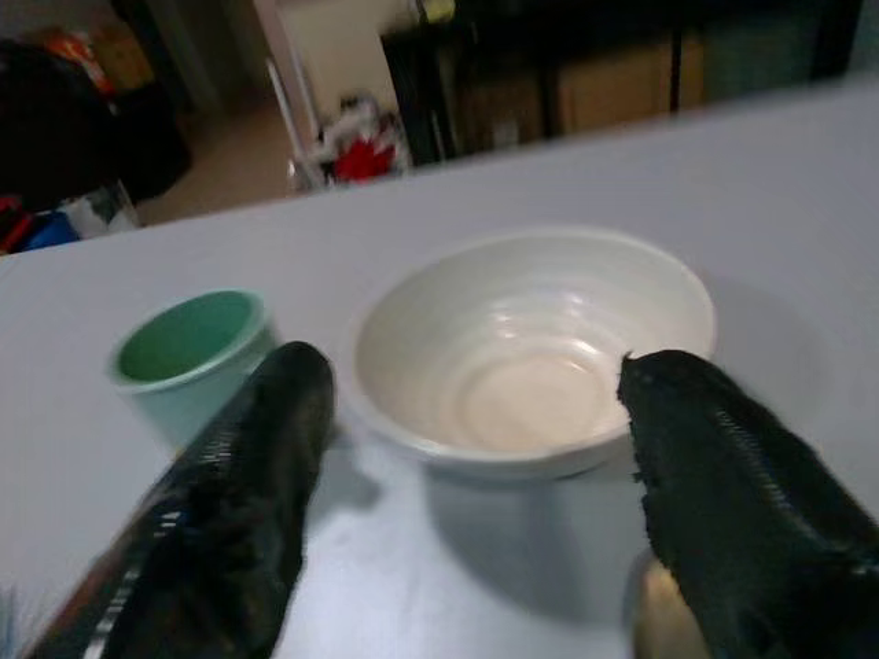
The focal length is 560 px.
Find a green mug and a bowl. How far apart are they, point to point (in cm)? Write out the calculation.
Green mug: pixel (181, 346), depth ≈ 32.1 cm
Bowl: pixel (484, 363), depth ≈ 32.5 cm
Offset in the image plane ≈ 17.5 cm
Depth offset = 32.5 − 32.1 = 0.4 cm
Straight-line distance = √(offset in the image plane² + depth offset²) = √(17.5² + 0.4²) = 17.5 cm
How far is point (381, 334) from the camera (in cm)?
29.8
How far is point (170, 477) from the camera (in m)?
0.064
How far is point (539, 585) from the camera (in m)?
0.226
